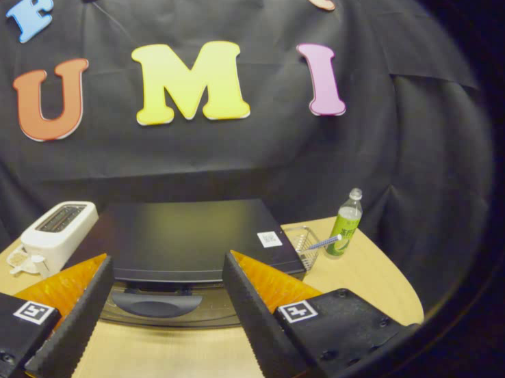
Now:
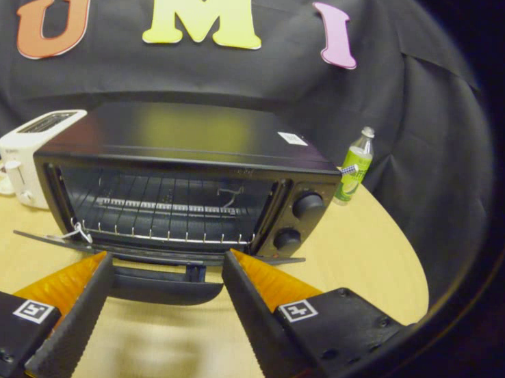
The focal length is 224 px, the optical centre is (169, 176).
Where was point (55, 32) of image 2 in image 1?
[54, 113]
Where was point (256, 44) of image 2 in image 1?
[246, 112]
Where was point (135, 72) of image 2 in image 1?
[134, 156]
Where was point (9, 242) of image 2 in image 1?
hidden
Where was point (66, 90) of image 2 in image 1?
[72, 175]
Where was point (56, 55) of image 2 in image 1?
[58, 138]
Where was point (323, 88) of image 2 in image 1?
[315, 140]
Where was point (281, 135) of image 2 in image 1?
[260, 236]
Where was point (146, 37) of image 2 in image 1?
[140, 119]
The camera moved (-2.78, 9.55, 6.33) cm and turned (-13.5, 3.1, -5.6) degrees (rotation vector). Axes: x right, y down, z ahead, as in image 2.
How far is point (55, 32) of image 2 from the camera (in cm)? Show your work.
Match in image 1: (54, 113)
Lens distortion: too large to triangulate
Depth by eye ≈ 47.6 cm
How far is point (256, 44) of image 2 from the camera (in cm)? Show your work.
Match in image 1: (246, 112)
Lens distortion: too large to triangulate
Depth by eye ≈ 50.2 cm
